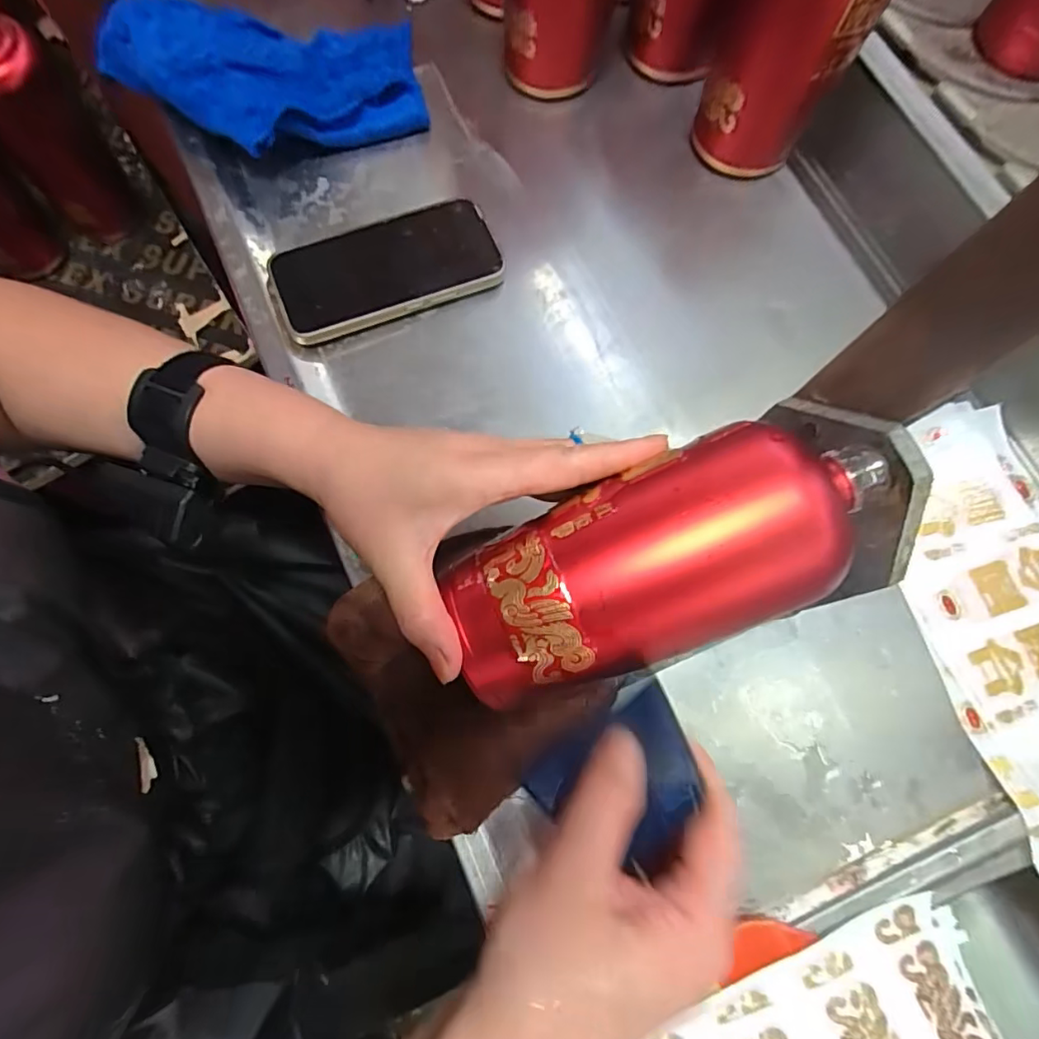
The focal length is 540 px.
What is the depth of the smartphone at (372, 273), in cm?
37.8
